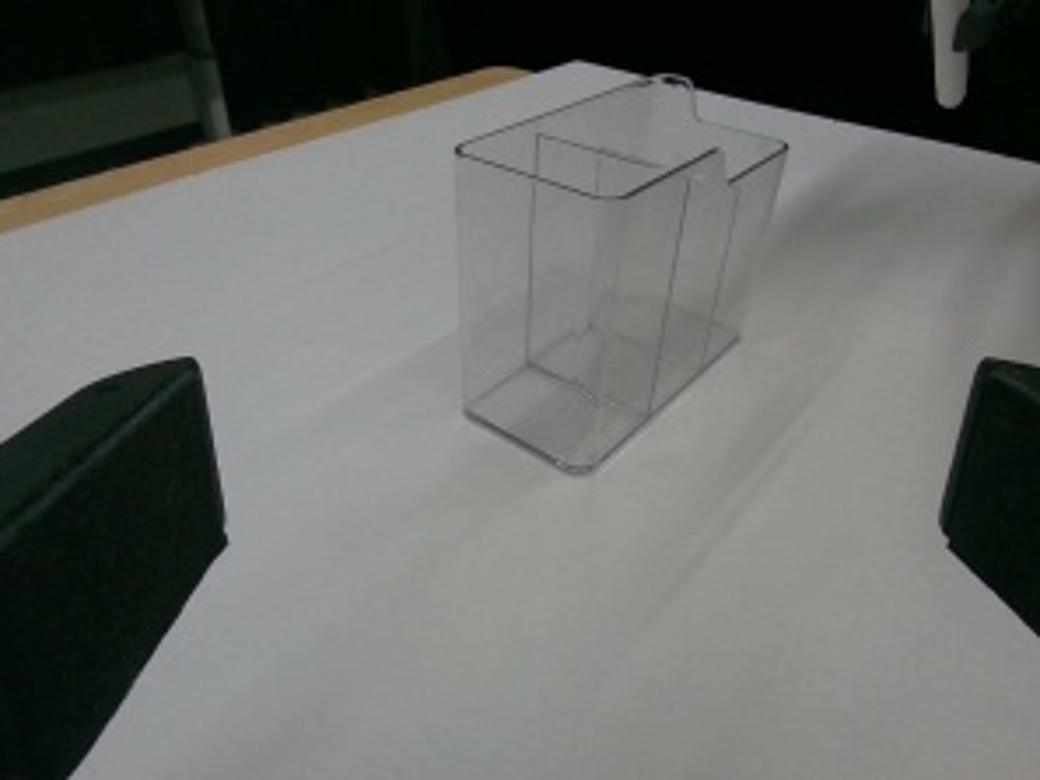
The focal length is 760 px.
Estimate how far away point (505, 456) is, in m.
0.278
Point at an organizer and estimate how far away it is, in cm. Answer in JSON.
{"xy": [663, 183], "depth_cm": 22.0}
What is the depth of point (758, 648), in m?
0.214
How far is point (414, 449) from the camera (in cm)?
28.0
